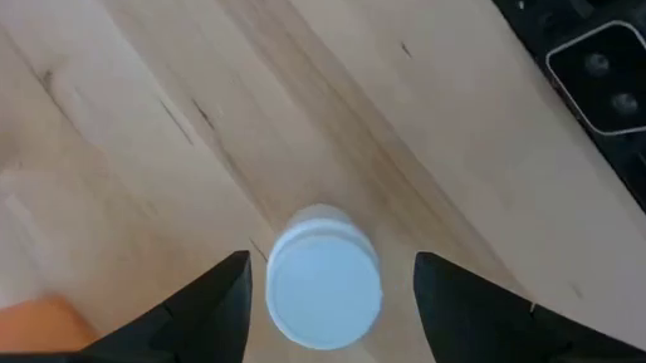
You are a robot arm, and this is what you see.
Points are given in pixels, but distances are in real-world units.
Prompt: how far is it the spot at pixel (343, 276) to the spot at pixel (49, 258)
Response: 15.5 cm

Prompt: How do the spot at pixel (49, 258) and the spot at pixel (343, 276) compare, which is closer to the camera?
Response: the spot at pixel (343, 276)

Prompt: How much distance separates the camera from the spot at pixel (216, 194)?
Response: 19.9 cm

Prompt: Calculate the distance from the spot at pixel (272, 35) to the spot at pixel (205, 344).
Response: 16.2 cm

